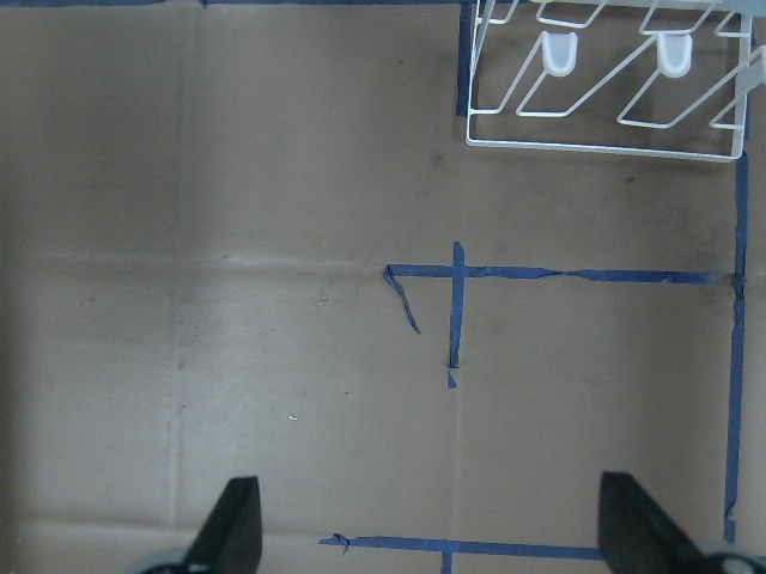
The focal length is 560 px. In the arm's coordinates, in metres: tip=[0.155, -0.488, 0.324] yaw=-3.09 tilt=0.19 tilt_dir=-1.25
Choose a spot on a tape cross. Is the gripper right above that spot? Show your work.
Tape cross: pixel (455, 311)
Where the gripper would land: (420, 379)
Error right in the image ≈ 0.031 m
Error up in the image ≈ 0.058 m
Image right, in the arm's axes = (cos(yaw), sin(yaw)) = (cos(-3.09), sin(-3.09)) = (-0.999, -0.052)
Image up, in the arm's axes = (-sin(yaw), cos(yaw)) = (0.052, -0.999)
Move = error right × image right + error up × image up = 0.031 × (-0.999, -0.052) + 0.058 × (0.052, -0.999) = (-0.028, -0.060) m
New position = tip + move = (0.155, -0.488) + (-0.028, -0.060) = (0.127, -0.548) m
Length of the move = √((-0.028)² + (-0.060)²) = 0.066 m
Lined up (within 0.02 m)? 0.066 ≥ 0.02, so no
